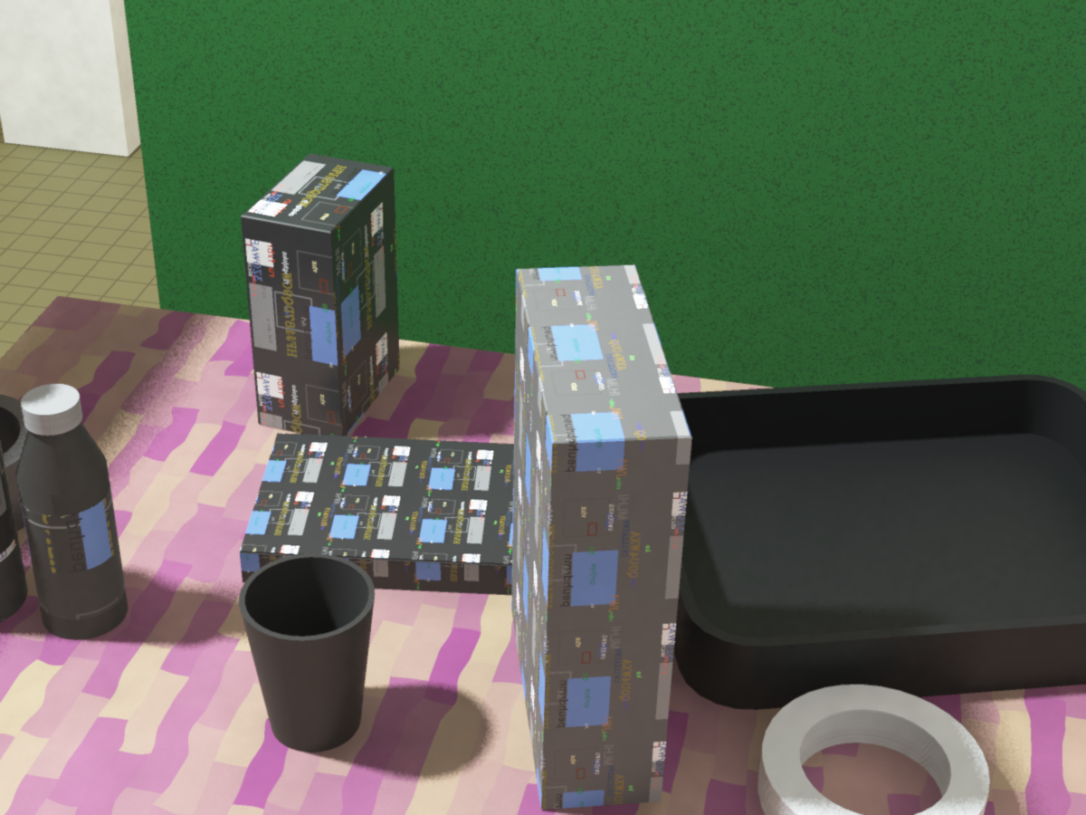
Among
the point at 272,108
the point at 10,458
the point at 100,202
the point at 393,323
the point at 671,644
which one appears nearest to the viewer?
the point at 671,644

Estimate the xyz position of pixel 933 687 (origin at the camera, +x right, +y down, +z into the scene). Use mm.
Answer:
(215, 154, 933)

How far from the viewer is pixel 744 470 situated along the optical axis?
3.631ft

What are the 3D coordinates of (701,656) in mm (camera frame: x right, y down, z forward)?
(86, 134, 918)

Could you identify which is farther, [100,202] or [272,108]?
[100,202]

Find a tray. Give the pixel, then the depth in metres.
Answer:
[884,539], 1.049 metres

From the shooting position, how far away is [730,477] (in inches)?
43.29

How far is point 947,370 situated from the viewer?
138.3cm

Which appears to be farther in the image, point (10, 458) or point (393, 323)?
point (393, 323)

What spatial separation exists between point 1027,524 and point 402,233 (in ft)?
1.944

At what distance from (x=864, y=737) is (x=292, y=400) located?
1.445 ft

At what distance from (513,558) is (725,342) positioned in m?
0.503

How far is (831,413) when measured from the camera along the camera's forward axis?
1121 mm

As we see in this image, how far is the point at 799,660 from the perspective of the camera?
90.8cm

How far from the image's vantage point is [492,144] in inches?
53.44

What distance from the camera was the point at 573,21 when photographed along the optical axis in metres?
1.288

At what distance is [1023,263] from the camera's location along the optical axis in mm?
1319

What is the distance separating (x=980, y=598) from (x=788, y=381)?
1.445ft
